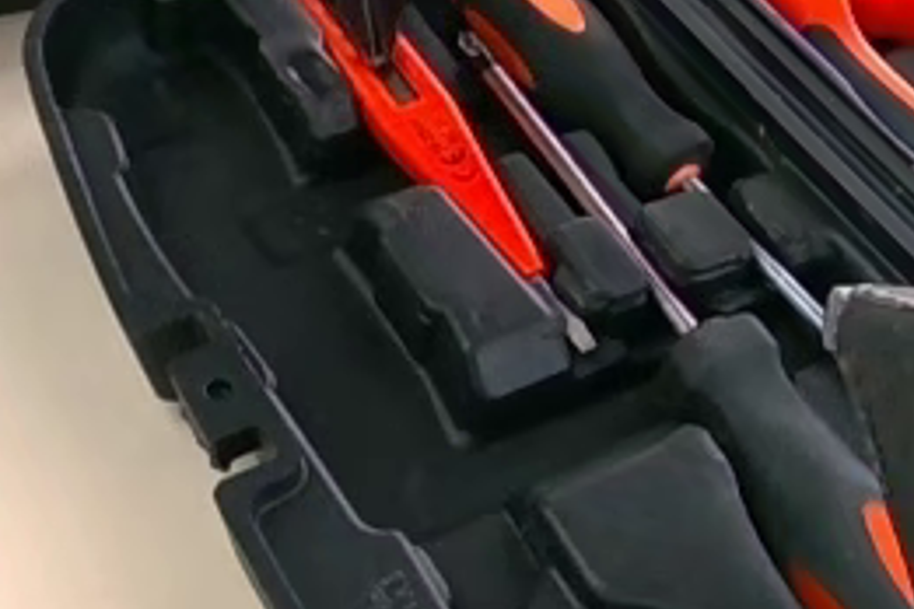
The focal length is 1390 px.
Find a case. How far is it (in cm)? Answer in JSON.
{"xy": [485, 519], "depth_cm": 24.4}
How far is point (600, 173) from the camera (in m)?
0.287
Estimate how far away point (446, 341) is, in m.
0.262
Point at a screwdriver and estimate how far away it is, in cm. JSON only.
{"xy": [810, 498], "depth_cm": 23.0}
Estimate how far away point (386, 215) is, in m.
0.276
